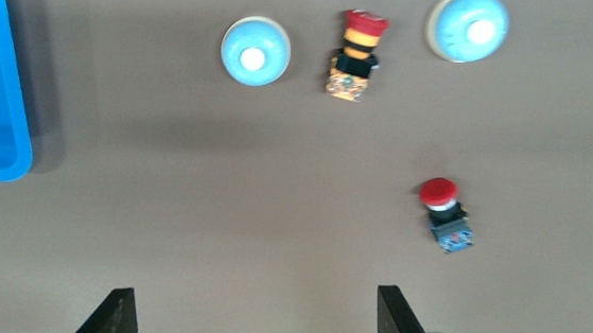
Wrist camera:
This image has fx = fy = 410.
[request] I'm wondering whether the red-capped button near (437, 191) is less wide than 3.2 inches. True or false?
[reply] true
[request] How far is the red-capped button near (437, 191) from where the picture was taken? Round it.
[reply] 0.42 meters
